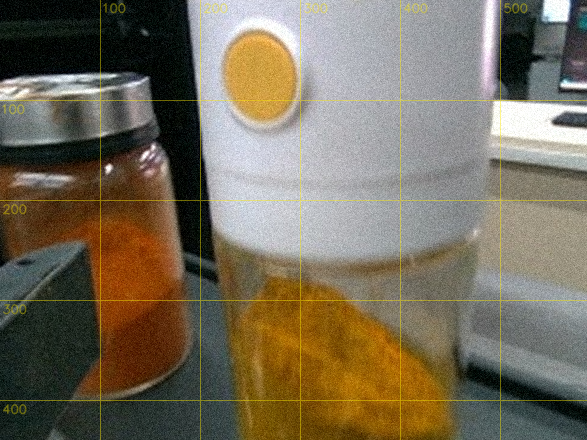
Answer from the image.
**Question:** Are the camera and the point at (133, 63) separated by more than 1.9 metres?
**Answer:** no

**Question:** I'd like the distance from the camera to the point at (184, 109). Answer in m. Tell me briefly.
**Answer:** It's 1.43 metres away.

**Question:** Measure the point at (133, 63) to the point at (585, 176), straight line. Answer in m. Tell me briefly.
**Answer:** Best guess: 1.24 metres.

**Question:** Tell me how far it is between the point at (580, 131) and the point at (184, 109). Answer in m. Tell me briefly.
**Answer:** Straight line: 1.12 metres.

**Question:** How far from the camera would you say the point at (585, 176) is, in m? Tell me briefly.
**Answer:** Somewhere near 1.37 metres.

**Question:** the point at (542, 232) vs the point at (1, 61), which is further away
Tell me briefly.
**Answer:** The farther one is the point at (542, 232).

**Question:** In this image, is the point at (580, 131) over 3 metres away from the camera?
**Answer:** no

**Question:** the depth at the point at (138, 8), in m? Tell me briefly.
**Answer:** Roughly 1.33 metres from the viewpoint.

